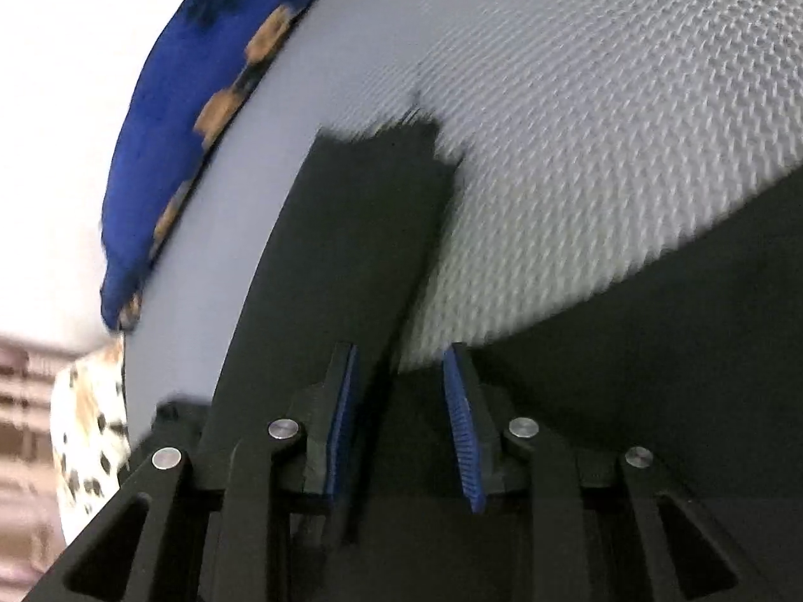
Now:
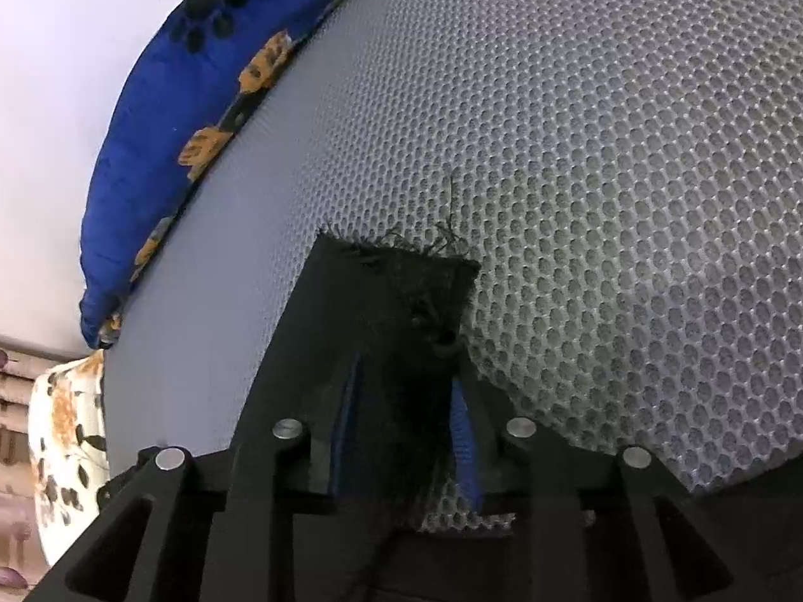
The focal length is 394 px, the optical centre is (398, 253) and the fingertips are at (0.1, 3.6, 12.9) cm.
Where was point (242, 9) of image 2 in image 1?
out of view
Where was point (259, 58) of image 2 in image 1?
[263, 28]
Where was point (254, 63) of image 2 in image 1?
[261, 32]
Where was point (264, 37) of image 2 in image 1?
[268, 10]
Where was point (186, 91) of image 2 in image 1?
[200, 62]
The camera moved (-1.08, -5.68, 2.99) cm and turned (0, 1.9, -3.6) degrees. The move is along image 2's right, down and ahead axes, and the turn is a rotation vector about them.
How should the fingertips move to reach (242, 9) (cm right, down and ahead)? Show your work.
Same point in image 1: out of view, so can't triangulate
Estimated depth ≈ 22.1 cm
Right of the camera ≈ -11.0 cm
Down from the camera ≈ -17.0 cm
Offset = (right, down, depth) − fingertips = (-11.0, -17.0, 22.1) − (0.1, 3.6, 12.9) = (-11.1, -20.6, 9.2) cm
Between the fingers? no
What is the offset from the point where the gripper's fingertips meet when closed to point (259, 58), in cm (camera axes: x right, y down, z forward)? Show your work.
Same point in image 1: (263, 28)
Lens distortion: too large to triangulate
Estimated depth ≈ 24.9 cm
Right of the camera ≈ -10.2 cm
Down from the camera ≈ -14.2 cm
Offset = (right, down, depth) − fingertips = (-10.2, -14.2, 24.9) − (0.1, 3.6, 12.9) = (-10.3, -17.8, 12.0) cm
Between the fingers? no
